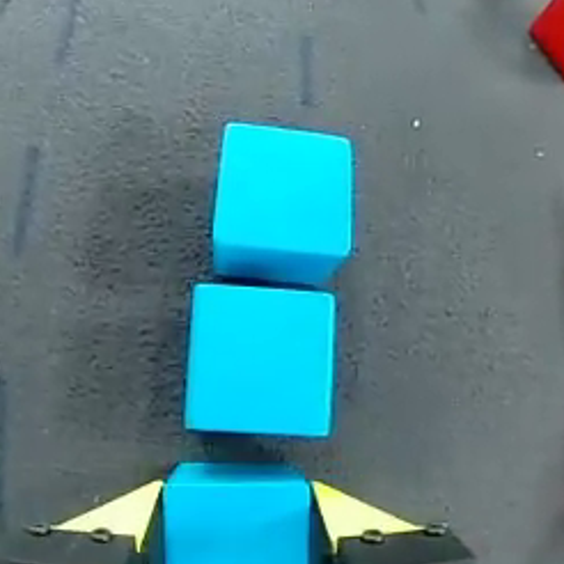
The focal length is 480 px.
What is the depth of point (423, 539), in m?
0.07
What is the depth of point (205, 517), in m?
0.09
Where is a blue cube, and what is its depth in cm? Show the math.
Location: (283, 205)
Endpoints: (215, 198), (352, 213)
Span in pixels = sqrt((352 - 215)^2 + (213 - 198)^2) = 138 px
Actual span ≈ 3.0 cm
Distance = focal length * actual span / span in pixels = 480 * 3.0 / 138 = 10.4 cm
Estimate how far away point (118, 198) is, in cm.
13.4
